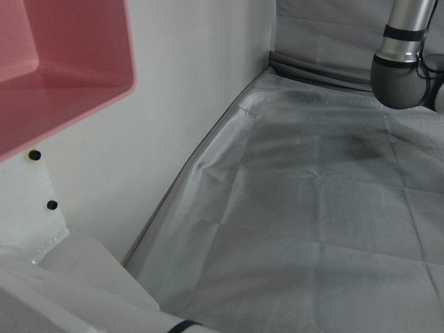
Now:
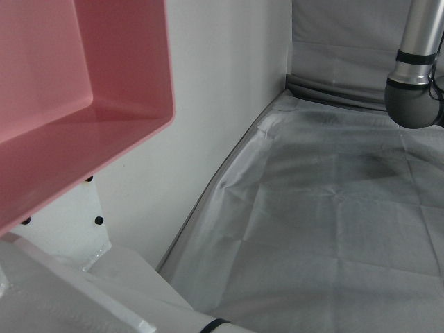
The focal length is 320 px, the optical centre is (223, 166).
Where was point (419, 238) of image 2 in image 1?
[402, 222]
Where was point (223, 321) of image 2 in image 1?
[192, 323]
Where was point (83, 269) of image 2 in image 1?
[33, 261]
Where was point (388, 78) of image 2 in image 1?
[375, 55]
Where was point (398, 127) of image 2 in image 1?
[382, 108]
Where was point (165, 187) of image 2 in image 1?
[135, 168]
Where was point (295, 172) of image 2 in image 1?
[277, 153]
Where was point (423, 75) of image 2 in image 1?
[411, 53]
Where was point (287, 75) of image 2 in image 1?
[270, 52]
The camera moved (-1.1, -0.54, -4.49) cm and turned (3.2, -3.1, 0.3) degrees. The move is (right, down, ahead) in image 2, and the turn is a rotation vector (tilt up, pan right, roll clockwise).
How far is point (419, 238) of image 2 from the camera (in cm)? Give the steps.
Match in image 1: (402, 222)
Lens distortion: small
Corrected for the turn = (402, 222) rotated by (-3.2, 3.1, -0.3) degrees = (428, 242)
Parallax in x = 428 − 419 = 9 px, too small to triangulate
Depth ≈ 65.8 cm
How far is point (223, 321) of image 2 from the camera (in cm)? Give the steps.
Match in image 1: (192, 323)
Lens distortion: small
Corrected for the turn = (192, 323) rotated by (-3.2, 3.1, -0.3) degrees = (210, 345)
Parallax in y = 345 − 321 = 24 px
Pixels from centre = 345 − 166 = 179 px
Depth = (focal length × move down − pixels from centre × move ahead) / parallax = (320 × (-0.54) − 179 × (-4.49)) / 24 = (-172.8 − (-803.71)) / 24 = 630.91 / 24 = 26.3 cm
